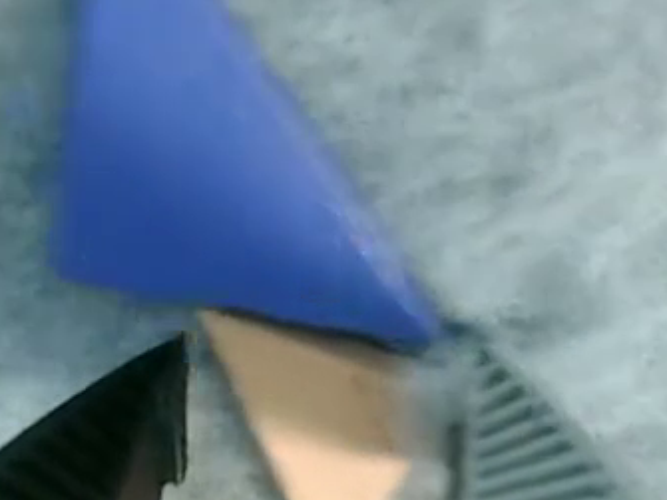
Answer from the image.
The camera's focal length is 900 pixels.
From the viewpoint of this photo, the small tan triangle at pixel (323, 423) is 0.121 meters away.
As far as I can tell, the dark blue triangle at pixel (184, 156) is 0.102 meters from the camera.
When point (42, 118) and point (666, 473) are compared by distance to the camera, the closer is point (42, 118).
Taking point (58, 52) as the reference, point (520, 361) is farther away by 0.025 meters.
Of point (239, 24) and point (365, 359), the one with the larger depth is point (365, 359).
